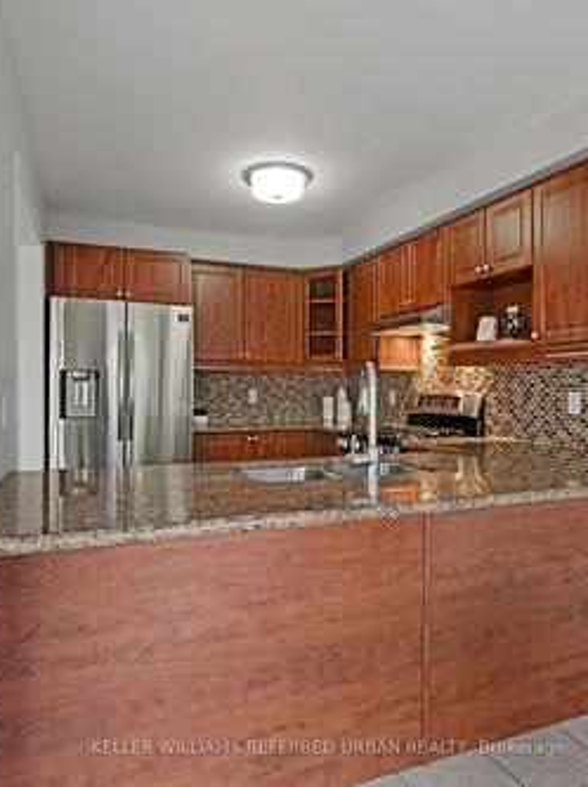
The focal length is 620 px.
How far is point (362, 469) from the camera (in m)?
2.65
